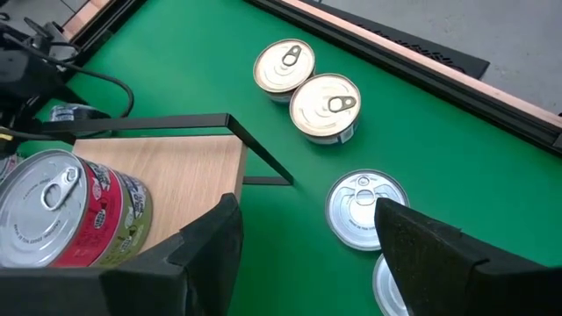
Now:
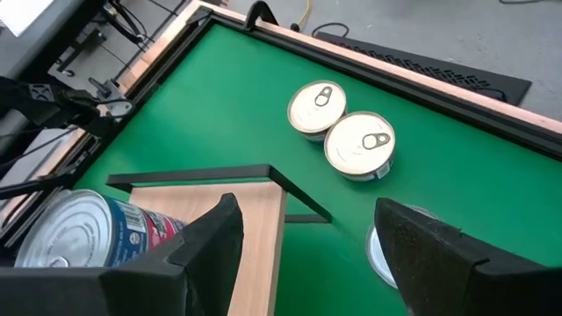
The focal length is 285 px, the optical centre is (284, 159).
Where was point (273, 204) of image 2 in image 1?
[232, 158]
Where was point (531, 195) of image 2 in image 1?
[481, 163]
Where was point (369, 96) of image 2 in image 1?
[338, 59]
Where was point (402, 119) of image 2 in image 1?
[369, 84]
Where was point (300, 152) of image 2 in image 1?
[264, 111]
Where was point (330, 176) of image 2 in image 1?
[293, 137]
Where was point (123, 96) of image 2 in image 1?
[68, 41]
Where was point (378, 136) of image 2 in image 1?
[344, 99]
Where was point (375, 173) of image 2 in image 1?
[339, 136]
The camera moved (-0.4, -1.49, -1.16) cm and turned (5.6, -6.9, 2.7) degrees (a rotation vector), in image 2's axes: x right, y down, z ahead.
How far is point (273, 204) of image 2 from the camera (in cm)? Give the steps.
Same point in image 1: (232, 158)
Lens distortion: small
Without the rotation = (232, 158) rotated by (-5.6, 6.9, -2.7) degrees = (267, 187)
Disparity in y = 187 - 204 = -17 px
Pixels from centre = 187 - 159 = 28 px
Depth = (focal length * move down - pixels from centre * move ahead) / disparity = (285 * (-1.49) - 28 * (-1.16)) / (-17) = (-424.65 - (-32.48)) / (-17) = -392.17 / (-17) = 23.1 cm
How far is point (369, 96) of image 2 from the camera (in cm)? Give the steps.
Same point in image 1: (338, 59)
Lens distortion: small
Without the rotation = (338, 59) rotated by (-5.6, 6.9, -2.7) degrees = (368, 84)
Disparity in y = 84 - 96 = -12 px
Pixels from centre = 84 - 159 = -75 px
Depth = (focal length * move down - pixels from centre * move ahead) / disparity = (285 * (-1.49) - (-75) * (-1.16)) / (-12) = (-424.65 - 87) / (-12) = -511.65 / (-12) = 42.6 cm
